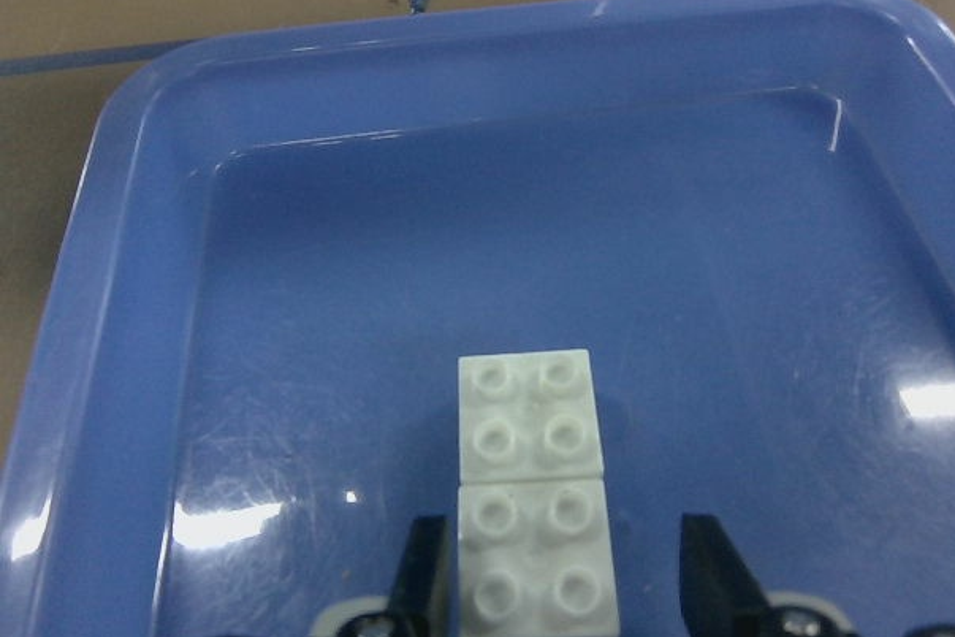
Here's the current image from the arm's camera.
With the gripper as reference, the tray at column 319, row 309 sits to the left.
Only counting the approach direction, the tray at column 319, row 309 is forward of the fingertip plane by 2.4 in.
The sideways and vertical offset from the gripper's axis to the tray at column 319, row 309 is 2.7 in to the left and 1.8 in up.
